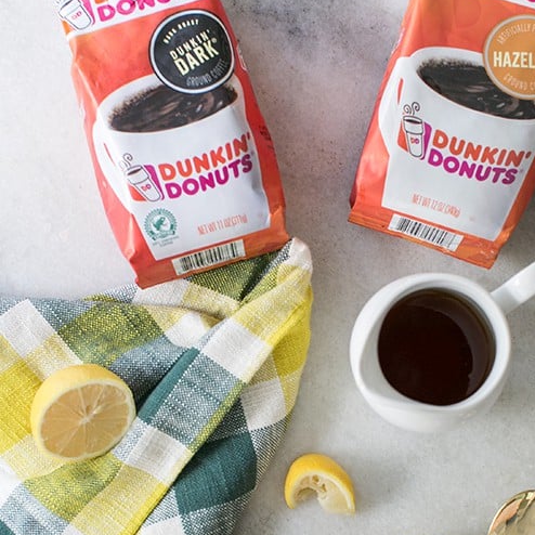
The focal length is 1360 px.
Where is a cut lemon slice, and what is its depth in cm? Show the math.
Pixel: (81, 412)
Endpoints: (34, 435), (129, 389)
Size in pixels = √((129 - 34)² + (435 - 389)²) = 106 px
Actual size ≈ 6.2 cm
Distance = focal length · actual size / size in pixels = 1360 · 6.2 / 106 = 79.5 cm
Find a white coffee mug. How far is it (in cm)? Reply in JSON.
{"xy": [480, 305], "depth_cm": 76.2}
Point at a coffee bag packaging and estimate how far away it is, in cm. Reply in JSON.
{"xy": [165, 98], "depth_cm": 76.3}
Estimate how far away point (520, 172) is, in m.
0.783
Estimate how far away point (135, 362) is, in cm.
82.9
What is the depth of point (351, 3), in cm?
85.1
